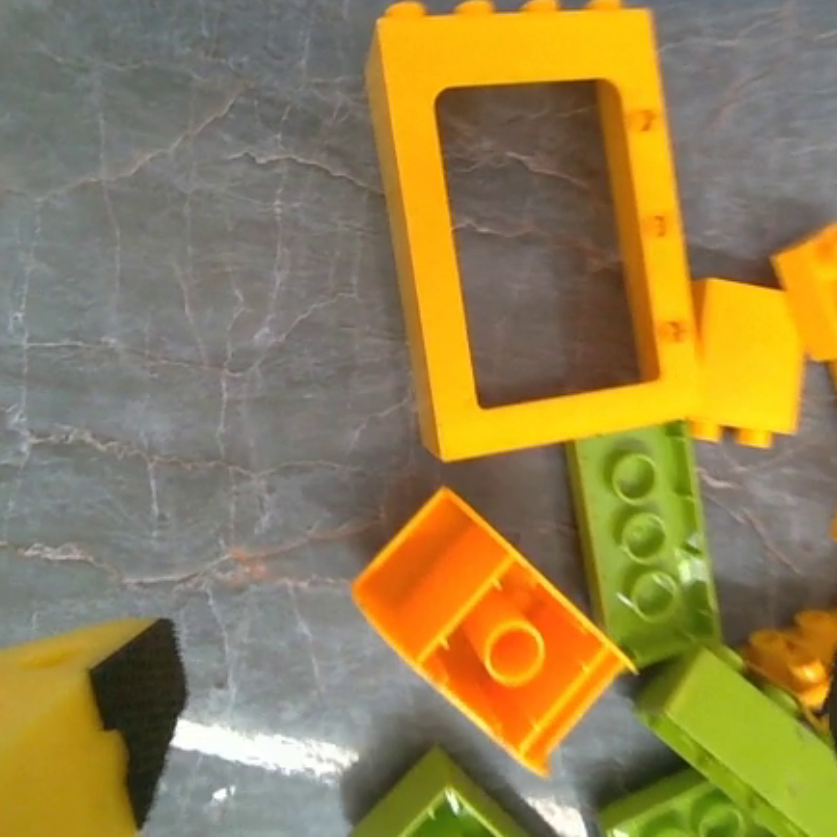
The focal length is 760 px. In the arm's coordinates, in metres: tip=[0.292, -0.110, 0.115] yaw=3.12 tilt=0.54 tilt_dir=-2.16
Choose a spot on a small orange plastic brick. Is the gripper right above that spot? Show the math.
Small orange plastic brick: at (456, 600)
Going straight down, the gripper lands at: (400, 528)
Offset right in the image ~ 0.008 m
Offset up in the image ~ -0.013 m
Image right, in the arm's axes = (cos(yaw), sin(yaw)) = (cos(3.12), sin(3.12)) = (-1.000, 0.022)
Image up, in the arm's axes = (-sin(yaw), cos(yaw)) = (-0.022, -1.000)
Move = offset right * image right + offset up * image up = 0.008 * (-1.000, 0.022) + (-0.013) * (-0.022, -1.000) = (-0.008, 0.013) m
Target = tip + move = (0.292, -0.110) + (-0.008, 0.013) = (0.284, -0.097) m
Distance to move = sqrt((-0.008)**2 + 0.013**2) = 0.015 m
Lined up (within 0.02 m)? 0.015 < 0.02, so yes
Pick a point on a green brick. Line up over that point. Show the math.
Green brick: at (631, 479)
Going straight down, the gripper lands at: (400, 528)
Offset right in the image ~ 0.063 m
Offset up in the image ~ 0.006 m
Image right, in the arm's axes = (cos(yaw), sin(yaw)) = (cos(3.12), sin(3.12)) = (-1.000, 0.022)
Image up, in the arm's axes = (-sin(yaw), cos(yaw)) = (-0.022, -1.000)
Move = offset right * image right + offset up * image up = 0.063 * (-1.000, 0.022) + 0.006 * (-0.022, -1.000) = (-0.063, -0.005) m
Target = tip + move = (0.292, -0.110) + (-0.063, -0.005) = (0.229, -0.115) m
Distance to move = sqrt((-0.063)**2 + (-0.005)**2) = 0.063 m
Lined up already (within 0.02 m)? 0.063 >= 0.02, so no
